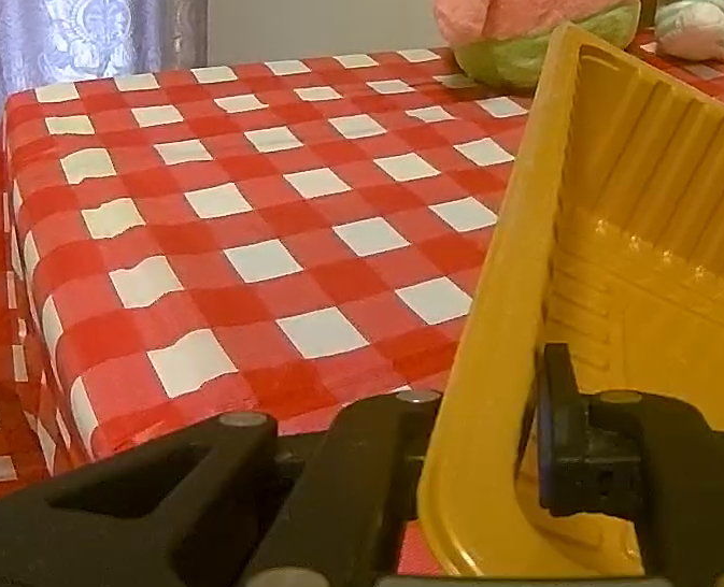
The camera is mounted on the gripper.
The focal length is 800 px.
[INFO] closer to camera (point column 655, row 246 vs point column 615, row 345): point column 615, row 345
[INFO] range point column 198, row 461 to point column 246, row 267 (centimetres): 26
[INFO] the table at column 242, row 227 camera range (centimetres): 37
